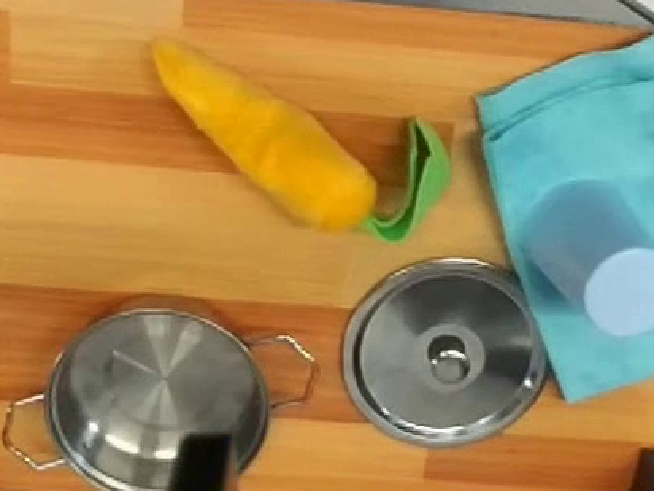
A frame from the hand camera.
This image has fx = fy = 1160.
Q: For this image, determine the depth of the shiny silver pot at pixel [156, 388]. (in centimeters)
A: 54.0 cm
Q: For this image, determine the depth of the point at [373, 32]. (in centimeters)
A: 48.5 cm
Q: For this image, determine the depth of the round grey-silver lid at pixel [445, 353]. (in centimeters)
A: 53.4 cm
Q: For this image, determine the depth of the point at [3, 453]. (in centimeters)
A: 55.7 cm
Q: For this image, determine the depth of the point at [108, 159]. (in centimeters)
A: 50.5 cm
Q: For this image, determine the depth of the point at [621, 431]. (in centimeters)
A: 55.2 cm
